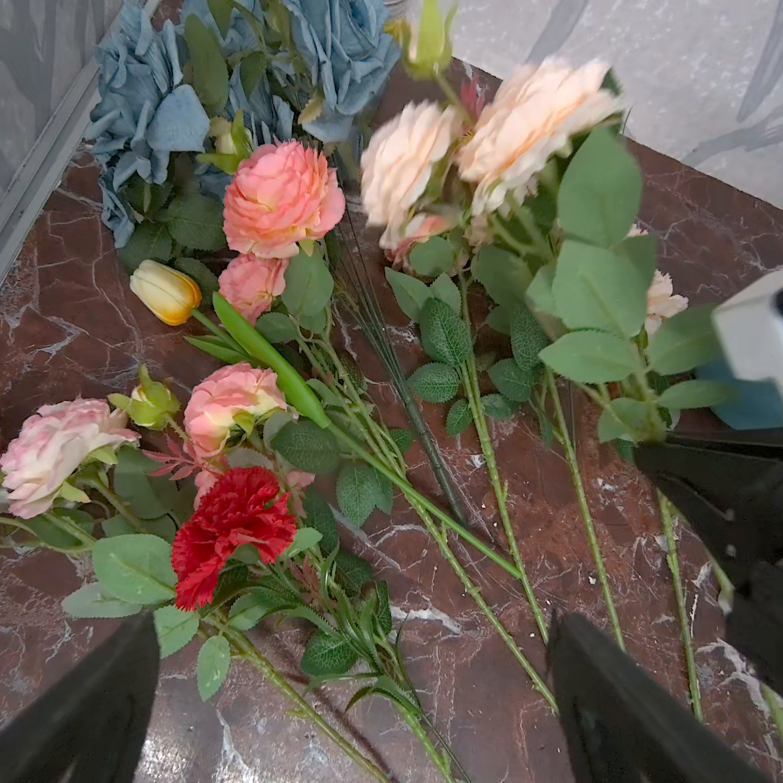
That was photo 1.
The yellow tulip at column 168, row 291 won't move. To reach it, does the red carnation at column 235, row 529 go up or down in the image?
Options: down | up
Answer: up
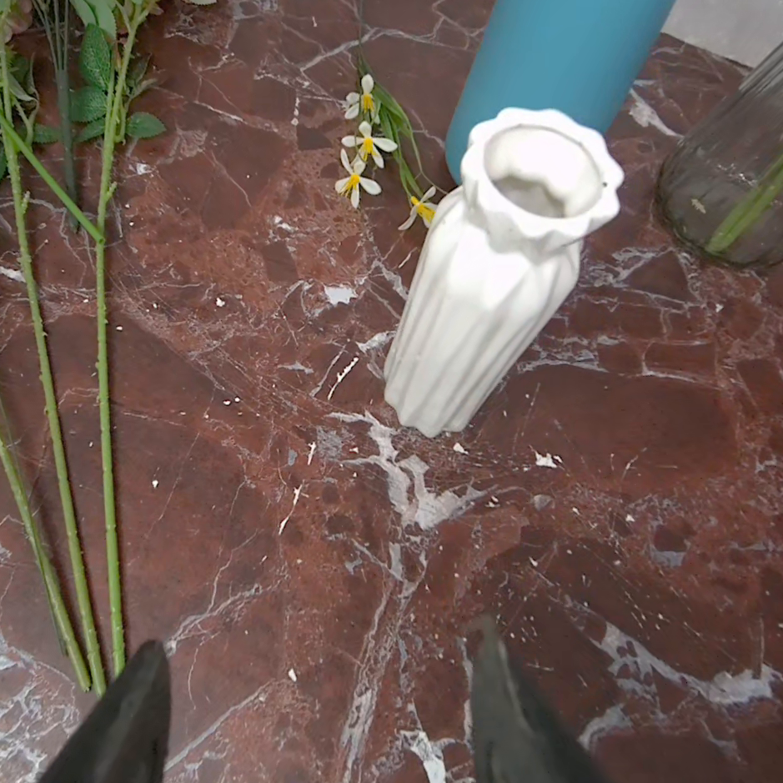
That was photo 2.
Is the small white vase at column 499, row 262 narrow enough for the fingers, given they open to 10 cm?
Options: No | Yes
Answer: Yes
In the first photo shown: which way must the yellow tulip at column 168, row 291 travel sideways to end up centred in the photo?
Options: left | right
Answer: right
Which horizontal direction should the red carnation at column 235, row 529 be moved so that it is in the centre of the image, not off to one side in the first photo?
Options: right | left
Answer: right
